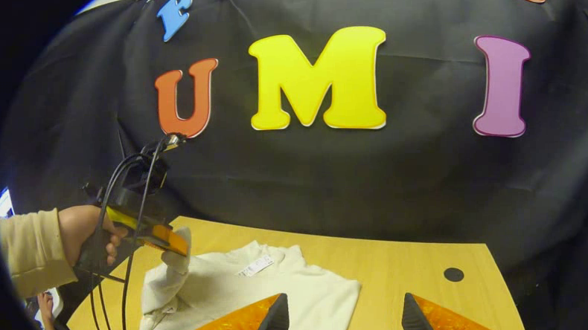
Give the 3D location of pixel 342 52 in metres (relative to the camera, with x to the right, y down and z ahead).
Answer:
(0.100, -0.319, 0.525)

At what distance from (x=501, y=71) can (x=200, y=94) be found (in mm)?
860

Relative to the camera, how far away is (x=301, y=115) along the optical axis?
622 millimetres

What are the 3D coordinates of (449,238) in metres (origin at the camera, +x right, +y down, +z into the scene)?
(0.454, 0.240, 0.568)

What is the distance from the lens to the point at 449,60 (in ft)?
1.390

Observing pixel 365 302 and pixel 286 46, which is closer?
pixel 365 302

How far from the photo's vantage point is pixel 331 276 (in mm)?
516

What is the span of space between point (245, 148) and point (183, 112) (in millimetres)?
309

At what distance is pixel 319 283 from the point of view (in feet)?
1.626

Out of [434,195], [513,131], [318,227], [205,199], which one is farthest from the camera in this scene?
[205,199]

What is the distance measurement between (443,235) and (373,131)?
40.7 cm

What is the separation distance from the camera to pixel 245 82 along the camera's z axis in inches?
25.95

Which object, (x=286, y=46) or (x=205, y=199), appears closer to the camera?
(x=286, y=46)

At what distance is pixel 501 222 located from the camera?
1.568 ft

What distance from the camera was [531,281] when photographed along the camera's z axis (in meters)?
0.447

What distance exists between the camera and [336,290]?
0.463 meters

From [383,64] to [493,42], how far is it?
0.294 m

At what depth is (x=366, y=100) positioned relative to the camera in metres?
0.540

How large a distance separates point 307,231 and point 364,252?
213 mm

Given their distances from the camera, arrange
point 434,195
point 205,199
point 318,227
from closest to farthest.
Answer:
point 434,195 → point 318,227 → point 205,199

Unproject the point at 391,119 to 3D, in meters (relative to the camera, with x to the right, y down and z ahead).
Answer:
(0.224, -0.130, 0.530)

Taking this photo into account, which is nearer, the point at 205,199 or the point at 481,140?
the point at 481,140

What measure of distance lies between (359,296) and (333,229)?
0.948 feet
